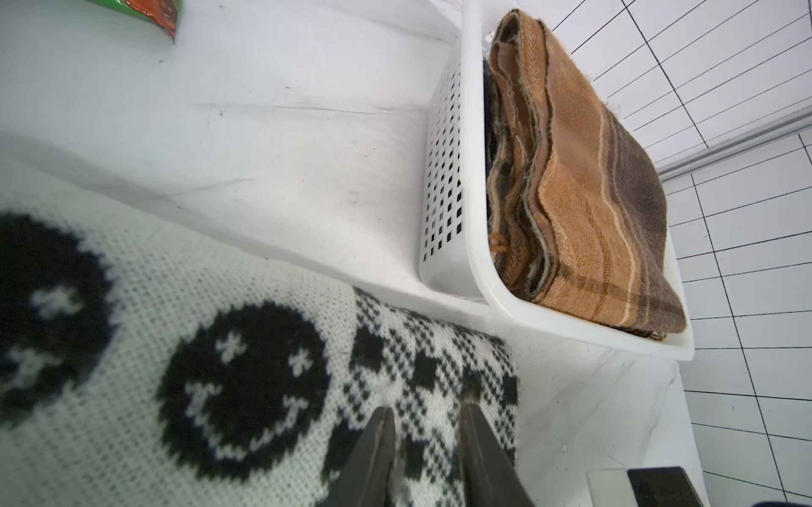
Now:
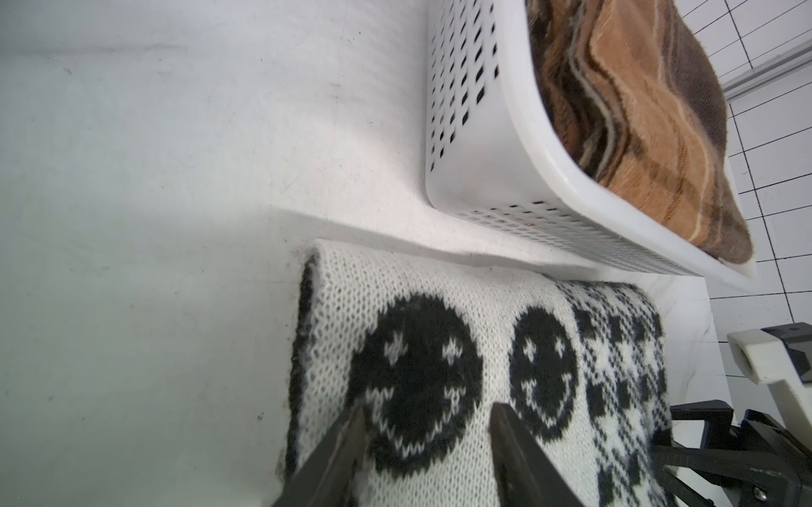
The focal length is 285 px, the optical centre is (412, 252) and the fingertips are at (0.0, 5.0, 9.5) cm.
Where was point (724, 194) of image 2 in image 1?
[651, 284]
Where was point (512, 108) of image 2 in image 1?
[471, 262]
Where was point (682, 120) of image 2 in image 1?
[615, 229]
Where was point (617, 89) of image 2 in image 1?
[553, 229]
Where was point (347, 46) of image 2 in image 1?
[364, 160]
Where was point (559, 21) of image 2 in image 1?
[518, 170]
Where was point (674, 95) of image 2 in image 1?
[614, 204]
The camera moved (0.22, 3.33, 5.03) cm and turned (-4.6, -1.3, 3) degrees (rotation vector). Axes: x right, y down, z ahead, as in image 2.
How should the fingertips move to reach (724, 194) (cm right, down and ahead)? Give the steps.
Same point in image 1: (651, 284)
Lens distortion: small
Without the rotation = (651, 284) rotated by (4.6, 1.3, -3) degrees = (662, 249)
Shift in x = 662 - 724 = -62 px
Pixels from centre = 662 - 412 = 250 px
Depth = (focal length * move right - pixels from centre * move ahead) / shift = (285 * 0.22 - 250 * 5.03) / (-62) = (62.7 - 1257.5) / (-62) = -1194.8 / (-62) = 19.3 cm
Right of the camera: about 21.2 cm
Down from the camera: about -3.7 cm
Offset = (right, down, depth) - fingertips = (21.2, -3.7, 19.3) - (0.0, 5.0, 9.5) = (21.2, -8.7, 9.8) cm
Between the fingers? no
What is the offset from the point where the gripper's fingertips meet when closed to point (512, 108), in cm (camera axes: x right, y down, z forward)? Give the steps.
Same point in image 1: (471, 262)
Lens distortion: small
Without the rotation = (471, 262) rotated by (4.6, 1.3, -3) degrees = (478, 236)
Shift in y = 236 - 108 = 128 px
Pixels from centre = 236 - 252 = -16 px
Depth = (focal length * move down - pixels from centre * move ahead) / shift = (285 * 3.33 - (-16) * 5.03) / 128 = (949.05 - (-80.48)) / 128 = 1029.53 / 128 = 8.0 cm
Right of the camera: about 2.8 cm
Down from the camera: about -3.8 cm
Offset = (right, down, depth) - fingertips = (2.8, -3.8, 8.0) - (0.0, 5.0, 9.5) = (2.8, -8.8, -1.5) cm
Between the fingers? no
